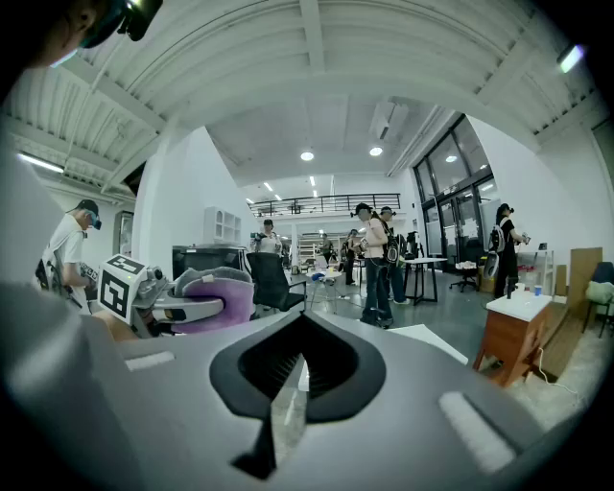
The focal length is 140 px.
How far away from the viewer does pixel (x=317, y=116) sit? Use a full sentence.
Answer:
From the lens, pixel (x=317, y=116) is about 13.9 ft away.
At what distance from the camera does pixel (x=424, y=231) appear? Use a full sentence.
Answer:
The z-distance from the camera to pixel (x=424, y=231) is 16.0 ft.
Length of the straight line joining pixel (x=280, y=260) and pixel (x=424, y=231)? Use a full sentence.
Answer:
A straight line from pixel (x=280, y=260) to pixel (x=424, y=231) would be 20.4 ft long.
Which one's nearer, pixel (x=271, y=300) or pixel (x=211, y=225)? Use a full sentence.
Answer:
Of pixel (x=211, y=225) and pixel (x=271, y=300), the one nearer the lens is pixel (x=271, y=300).
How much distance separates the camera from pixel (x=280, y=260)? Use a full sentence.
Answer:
Pixel (x=280, y=260) lies at roughly 4.5 ft from the camera.
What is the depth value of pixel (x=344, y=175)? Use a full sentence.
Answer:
The range from the camera to pixel (x=344, y=175) is 22.5 ft.
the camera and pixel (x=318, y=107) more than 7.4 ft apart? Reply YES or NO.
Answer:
YES
